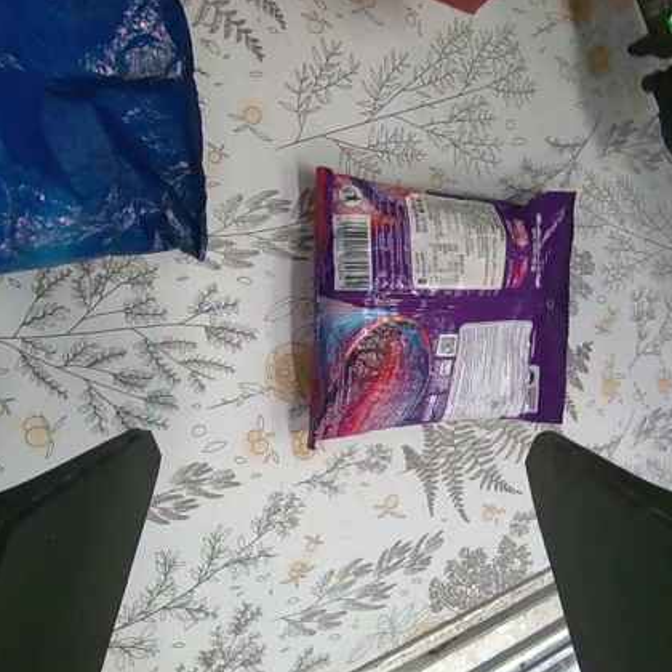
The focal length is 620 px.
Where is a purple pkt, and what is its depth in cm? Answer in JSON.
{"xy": [442, 290], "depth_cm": 31.4}
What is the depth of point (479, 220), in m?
0.33
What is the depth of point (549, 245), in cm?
35.4
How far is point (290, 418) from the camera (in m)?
0.32
